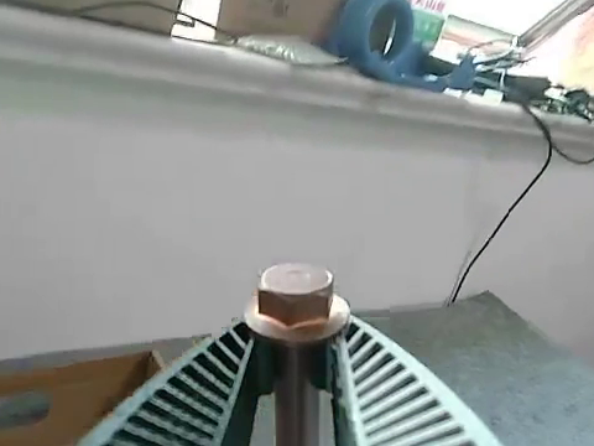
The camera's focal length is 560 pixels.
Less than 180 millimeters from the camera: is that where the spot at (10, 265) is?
no

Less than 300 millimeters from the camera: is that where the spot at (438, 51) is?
no

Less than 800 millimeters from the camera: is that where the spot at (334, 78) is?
yes

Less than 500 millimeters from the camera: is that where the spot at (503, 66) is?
no

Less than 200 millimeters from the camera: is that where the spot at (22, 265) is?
no

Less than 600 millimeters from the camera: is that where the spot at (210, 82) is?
yes

